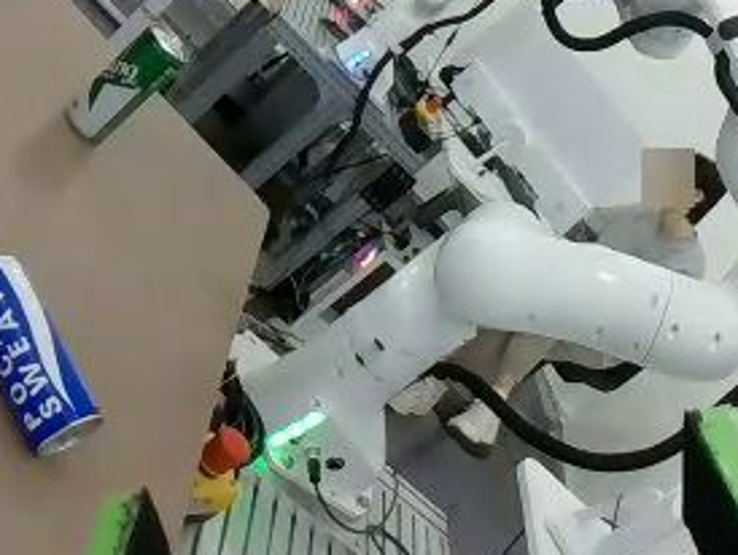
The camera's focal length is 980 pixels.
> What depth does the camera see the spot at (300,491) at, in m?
1.108 m.
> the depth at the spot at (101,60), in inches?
43.0 in.
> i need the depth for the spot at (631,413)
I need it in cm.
377.1 cm.
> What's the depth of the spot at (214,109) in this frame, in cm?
301.5 cm.
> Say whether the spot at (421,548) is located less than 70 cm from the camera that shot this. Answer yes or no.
No.
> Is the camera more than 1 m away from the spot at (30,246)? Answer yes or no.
No.
